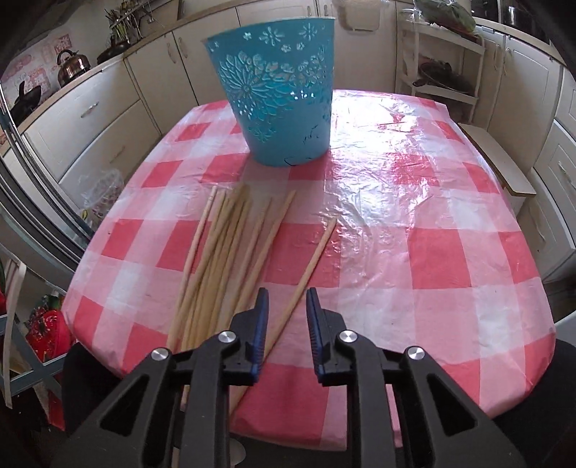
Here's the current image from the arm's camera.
I need to know which of point [400, 236] and point [285, 197] is farther from the camera. Answer in a sentence. Comparing point [285, 197] and point [400, 236], the more distant object is point [285, 197].
Guess how far point [282, 414] is from the lens. Tell me briefly. The z-distance from the camera to point [282, 414] is 106 mm.
Work out how far point [269, 362] is from the camera's viewpoint. Tell me briefly. Point [269, 362] appears at a camera distance of 127 mm.
Can you tell how far point [412, 301] is from the camera? Tell me briefly. The depth of point [412, 301] is 135 mm.
What distance is point [306, 144] from the camera at? Answer in a sentence. In this image, the depth of point [306, 144] is roughly 214 mm.
Distance of point [190, 304] from the lens? Tell me briefly. By my estimate, point [190, 304] is 158 mm from the camera.
How far apart, point to point, are point [190, 304] and point [400, 236]? Tell me briefly. The estimated distance from point [400, 236] to point [190, 304] is 179 mm.
I need the actual distance from point [285, 197] to point [269, 362], not the on-screen one. Tell me briefly. From point [285, 197] to point [269, 362] it is 146 mm.
